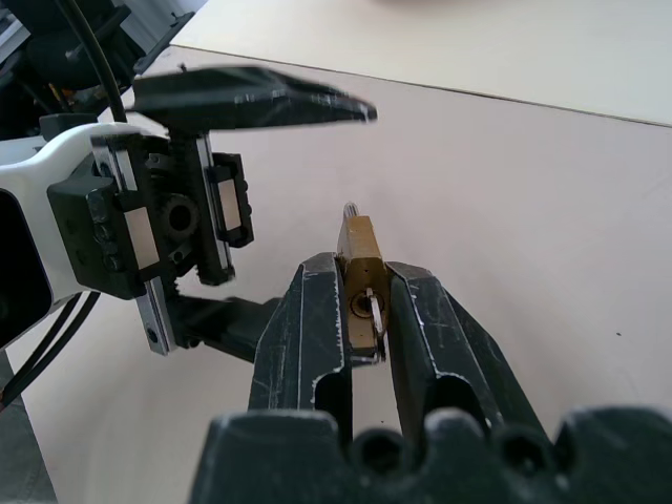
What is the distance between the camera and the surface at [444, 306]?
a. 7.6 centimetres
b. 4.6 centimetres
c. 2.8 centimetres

a. 7.6 centimetres

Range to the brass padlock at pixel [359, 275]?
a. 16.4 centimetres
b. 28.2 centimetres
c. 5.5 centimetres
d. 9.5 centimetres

d. 9.5 centimetres

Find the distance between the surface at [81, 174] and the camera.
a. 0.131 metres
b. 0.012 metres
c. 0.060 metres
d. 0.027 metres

a. 0.131 metres

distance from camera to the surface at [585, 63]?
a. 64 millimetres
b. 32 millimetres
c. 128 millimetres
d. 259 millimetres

d. 259 millimetres

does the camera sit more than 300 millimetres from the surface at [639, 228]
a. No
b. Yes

a. No

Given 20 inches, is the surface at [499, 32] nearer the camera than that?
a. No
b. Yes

b. Yes

